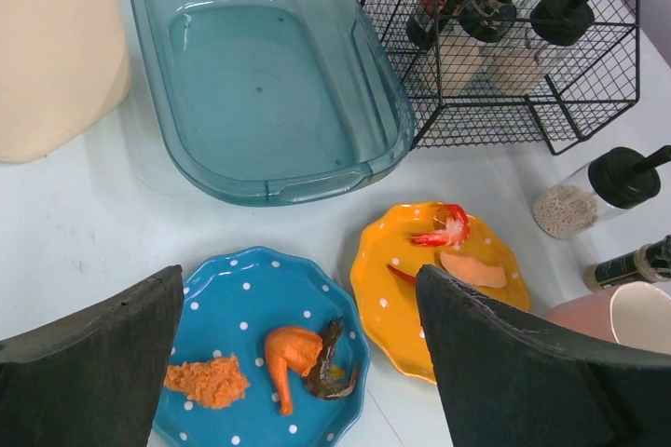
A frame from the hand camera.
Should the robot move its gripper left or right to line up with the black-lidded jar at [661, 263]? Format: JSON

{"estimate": "right"}

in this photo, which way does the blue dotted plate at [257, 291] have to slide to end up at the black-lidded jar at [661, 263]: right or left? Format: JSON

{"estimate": "right"}

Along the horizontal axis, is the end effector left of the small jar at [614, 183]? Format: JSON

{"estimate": true}

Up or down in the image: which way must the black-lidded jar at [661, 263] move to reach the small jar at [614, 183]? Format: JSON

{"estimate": "up"}

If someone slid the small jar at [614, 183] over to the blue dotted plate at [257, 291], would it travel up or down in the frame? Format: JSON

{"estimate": "down"}

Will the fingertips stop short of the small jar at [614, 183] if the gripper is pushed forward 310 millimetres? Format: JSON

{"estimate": false}

